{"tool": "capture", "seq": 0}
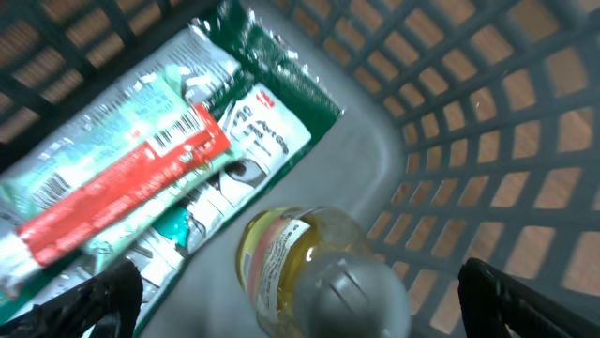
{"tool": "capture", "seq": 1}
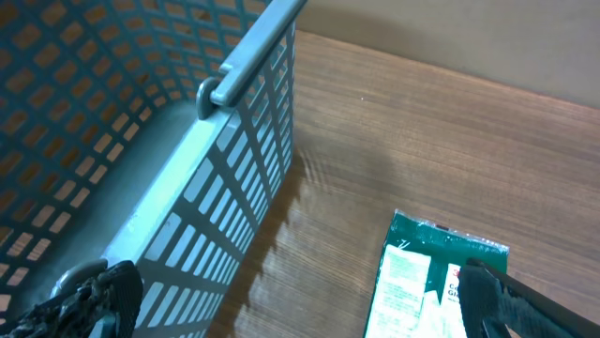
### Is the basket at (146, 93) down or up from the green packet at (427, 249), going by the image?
up

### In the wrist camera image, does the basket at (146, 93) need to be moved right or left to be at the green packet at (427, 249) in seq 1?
right

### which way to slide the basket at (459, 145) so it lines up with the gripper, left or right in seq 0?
left

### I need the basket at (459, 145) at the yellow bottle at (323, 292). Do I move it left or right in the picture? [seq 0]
left

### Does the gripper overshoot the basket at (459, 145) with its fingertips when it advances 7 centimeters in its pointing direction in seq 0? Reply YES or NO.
NO

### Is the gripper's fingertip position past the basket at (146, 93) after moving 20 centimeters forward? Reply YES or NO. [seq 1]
NO

